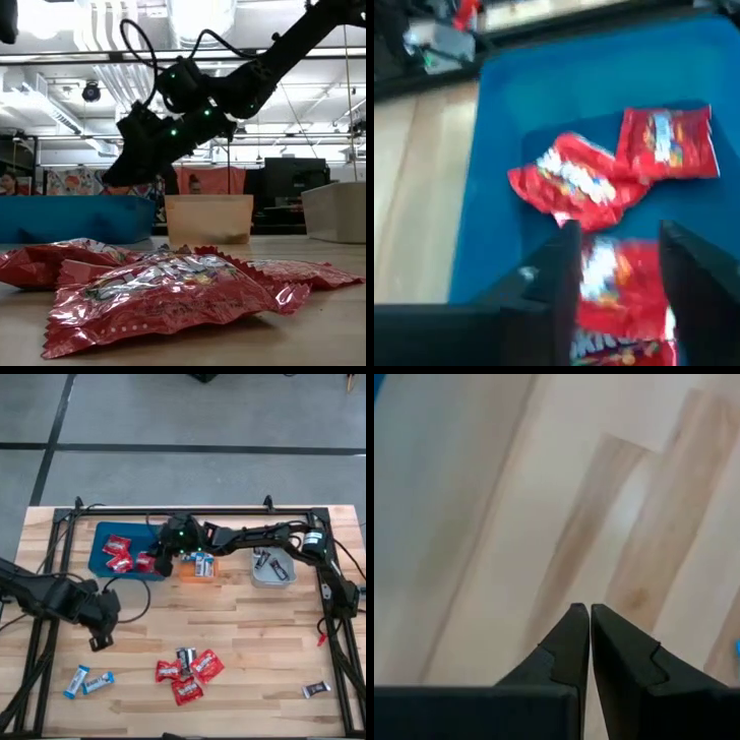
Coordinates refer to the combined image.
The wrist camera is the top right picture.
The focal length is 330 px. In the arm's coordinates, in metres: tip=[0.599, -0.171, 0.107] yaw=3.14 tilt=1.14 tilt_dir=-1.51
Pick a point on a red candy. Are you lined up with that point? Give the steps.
Red candy: pixel (618, 290)
Where the gripper would land if it went straight down: (637, 324)
Gap right in the image ≈ -0.008 m
Gap up in the image ≈ 0.017 m
Image right, in the arm's axes = (cos(yaw), sin(yaw)) = (cos(3.14), sin(3.14)) = (-1.000, 0.002)
Image up, in the arm's axes = (-sin(yaw), cos(yaw)) = (-0.002, -1.000)
Move = gap right · image right + gap up · image up = -0.008 · (-1.000, 0.002) + 0.017 · (-0.002, -1.000) = (0.008, -0.017) m
Goal = tip + move = (0.599, -0.171) + (0.008, -0.017) = (0.607, -0.188) m
Distance to move = √(0.008² + (-0.017)²) = 0.019 m
Lined up (within 0.02 m)? 0.019 < 0.02, so yes
